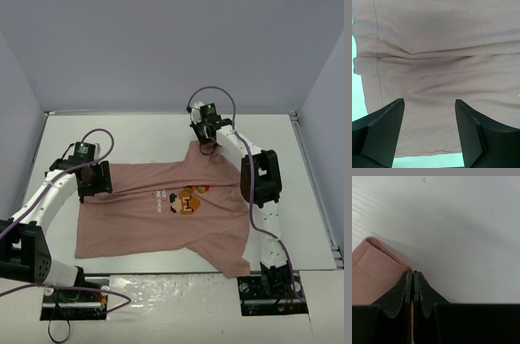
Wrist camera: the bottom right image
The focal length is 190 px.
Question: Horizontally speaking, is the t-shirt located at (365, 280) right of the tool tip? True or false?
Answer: false

